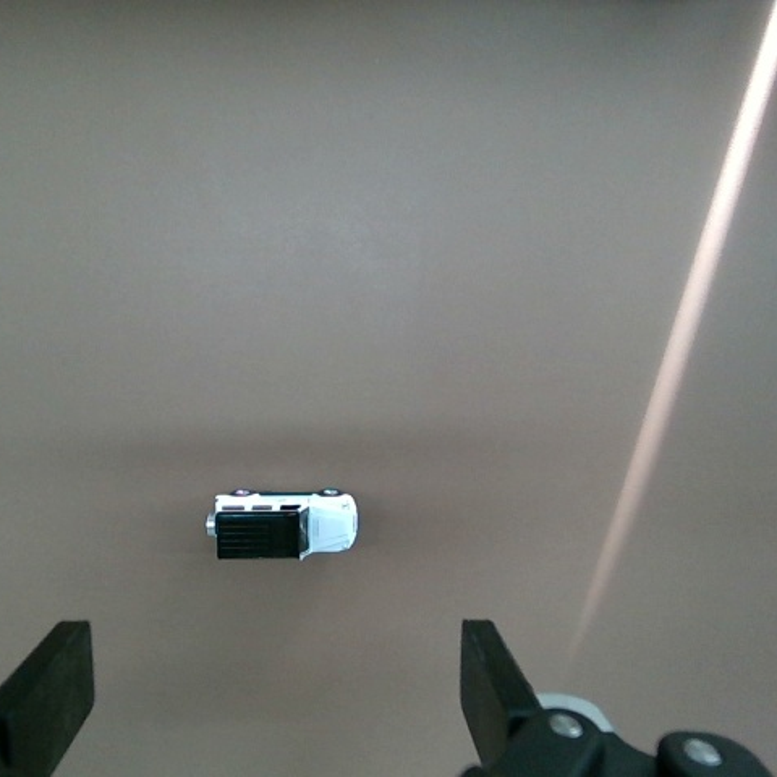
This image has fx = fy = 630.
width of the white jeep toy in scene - 0.055 m
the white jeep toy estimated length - 0.131 m
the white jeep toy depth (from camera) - 0.529 m
